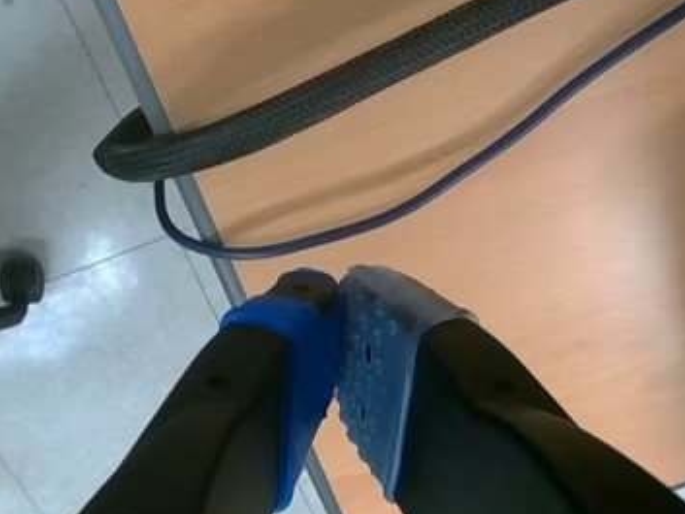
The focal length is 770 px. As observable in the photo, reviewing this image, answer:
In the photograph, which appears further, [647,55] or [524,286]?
[524,286]

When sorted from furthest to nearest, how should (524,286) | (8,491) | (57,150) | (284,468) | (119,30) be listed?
(8,491), (57,150), (524,286), (119,30), (284,468)

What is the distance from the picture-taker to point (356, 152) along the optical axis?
1.038 feet

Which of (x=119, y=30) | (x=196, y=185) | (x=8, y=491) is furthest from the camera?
(x=8, y=491)

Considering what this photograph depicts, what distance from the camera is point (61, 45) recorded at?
3.199 feet

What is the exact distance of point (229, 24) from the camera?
0.284 m

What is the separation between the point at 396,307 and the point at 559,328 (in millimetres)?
280

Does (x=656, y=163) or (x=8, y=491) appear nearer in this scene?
(x=656, y=163)

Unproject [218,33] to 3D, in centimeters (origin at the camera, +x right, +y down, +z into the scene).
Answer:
(-4.7, -8.4, 28.5)

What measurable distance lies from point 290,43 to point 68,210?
0.874 meters

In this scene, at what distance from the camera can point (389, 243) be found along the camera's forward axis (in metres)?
0.340

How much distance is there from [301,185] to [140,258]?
0.865m

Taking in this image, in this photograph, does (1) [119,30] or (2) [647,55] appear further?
(2) [647,55]

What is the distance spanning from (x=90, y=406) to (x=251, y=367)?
1.245 meters

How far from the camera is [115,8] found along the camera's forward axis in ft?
0.903

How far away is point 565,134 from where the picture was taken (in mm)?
327

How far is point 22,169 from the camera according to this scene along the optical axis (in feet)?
3.411

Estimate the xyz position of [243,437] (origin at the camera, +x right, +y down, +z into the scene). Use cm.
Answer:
(-1.1, 2.0, 8.5)

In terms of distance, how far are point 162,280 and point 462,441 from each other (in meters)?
1.103

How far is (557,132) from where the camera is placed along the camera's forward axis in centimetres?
32.6

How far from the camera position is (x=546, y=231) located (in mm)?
349

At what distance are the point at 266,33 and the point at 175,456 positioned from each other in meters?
0.236

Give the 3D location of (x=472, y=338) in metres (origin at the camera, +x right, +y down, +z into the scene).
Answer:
(0.017, 0.011, 0.104)
